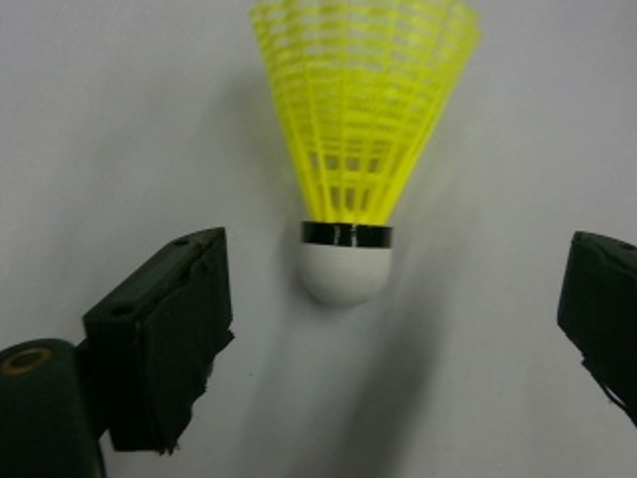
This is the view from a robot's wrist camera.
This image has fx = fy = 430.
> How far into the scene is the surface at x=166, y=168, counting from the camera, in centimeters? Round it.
14 cm
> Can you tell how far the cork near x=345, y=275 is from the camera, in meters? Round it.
0.11 m
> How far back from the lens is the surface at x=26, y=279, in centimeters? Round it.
14 cm
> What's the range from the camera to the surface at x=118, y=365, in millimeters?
66 mm
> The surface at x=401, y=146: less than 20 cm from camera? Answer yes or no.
Yes
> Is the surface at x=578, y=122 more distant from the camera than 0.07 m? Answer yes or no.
Yes
